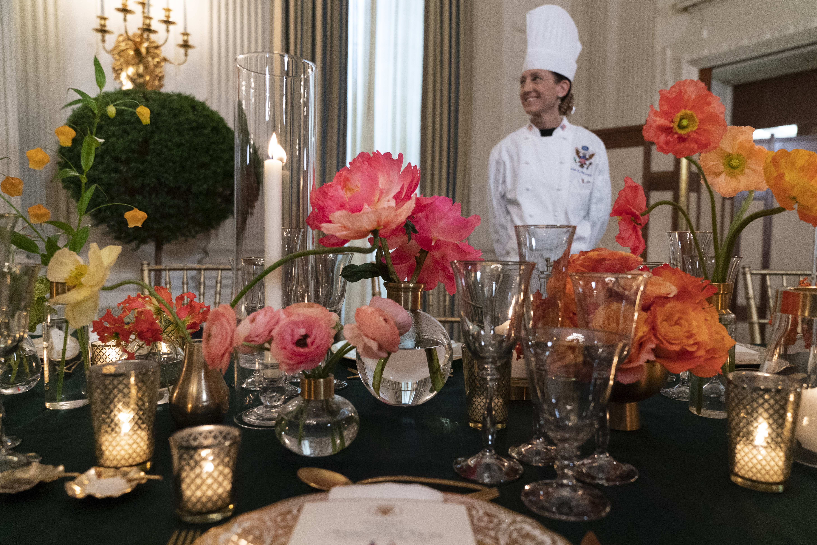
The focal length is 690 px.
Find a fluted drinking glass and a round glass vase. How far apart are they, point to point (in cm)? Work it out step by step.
Fluted drinking glass: at (490, 348), depth ≈ 61.2 cm
Round glass vase: at (411, 355), depth ≈ 73.0 cm
Gap in the image plane ≈ 7.2 cm
Depth gap = 73.0 - 61.2 = 11.8 cm
Straight-line distance = sqrt(gap in the image plane^2 + depth gap^2) = sqrt(7.2^2 + 11.8^2) = 13.8 cm
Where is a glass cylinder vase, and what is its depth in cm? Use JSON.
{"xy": [272, 160], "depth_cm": 70.7}
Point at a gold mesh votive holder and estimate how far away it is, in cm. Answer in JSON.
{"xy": [761, 428], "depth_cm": 57.4}
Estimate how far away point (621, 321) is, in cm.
59.0
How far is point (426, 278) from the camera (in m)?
0.750
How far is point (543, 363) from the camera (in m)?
0.559
